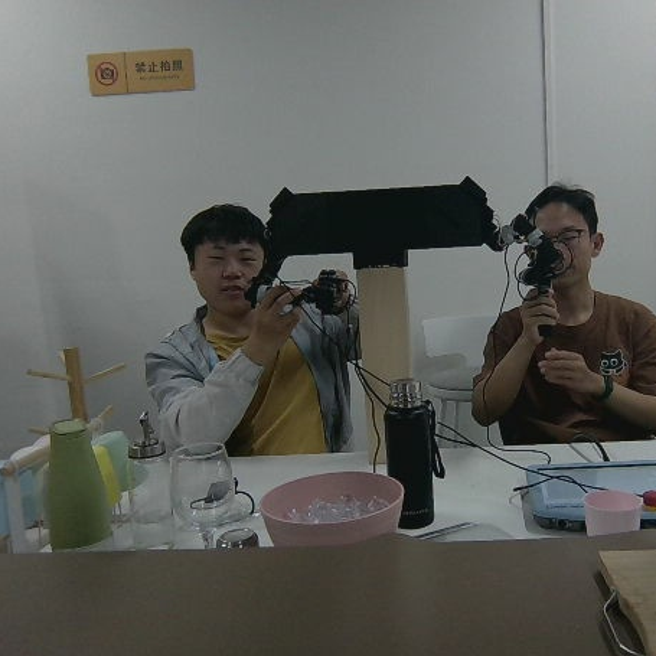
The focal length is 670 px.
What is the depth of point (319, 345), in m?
1.64
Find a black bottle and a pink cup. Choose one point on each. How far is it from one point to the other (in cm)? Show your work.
Black bottle: at (414, 457), depth ~ 101.7 cm
Pink cup: at (612, 511), depth ~ 85.6 cm
Difference in the image plane ~ 25.5 cm
Depth difference = 101.7 - 85.6 = 16.1 cm
Total distance = sqrt(difference in the image plane**2 + depth difference**2) = sqrt(25.5**2 + 16.1**2) = 30.2 cm
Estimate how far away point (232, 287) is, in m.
1.52
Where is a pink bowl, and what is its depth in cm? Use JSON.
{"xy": [359, 483], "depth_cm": 100.2}
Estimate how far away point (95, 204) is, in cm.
263.4
